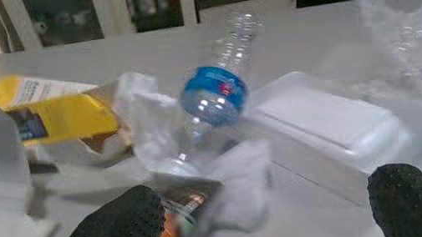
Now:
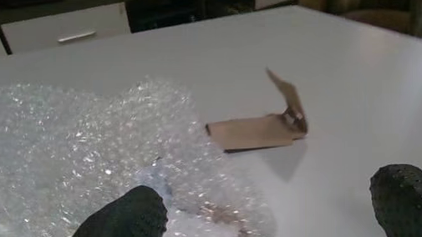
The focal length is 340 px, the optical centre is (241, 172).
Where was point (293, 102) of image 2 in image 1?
out of view
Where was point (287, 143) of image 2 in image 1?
out of view
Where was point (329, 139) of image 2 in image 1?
out of view
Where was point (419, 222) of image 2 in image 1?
on the gripper
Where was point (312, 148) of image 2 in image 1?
out of view
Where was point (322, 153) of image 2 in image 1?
out of view
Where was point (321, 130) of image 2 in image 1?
out of view
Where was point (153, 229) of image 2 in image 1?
on the gripper
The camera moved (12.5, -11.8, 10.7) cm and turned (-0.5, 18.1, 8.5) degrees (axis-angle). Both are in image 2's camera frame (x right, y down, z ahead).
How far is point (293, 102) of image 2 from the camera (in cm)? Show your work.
Match in image 1: out of view, so can't triangulate
Estimated depth ≈ 33.1 cm
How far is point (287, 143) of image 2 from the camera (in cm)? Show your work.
Match in image 1: out of view, so can't triangulate
Estimated depth ≈ 33.0 cm
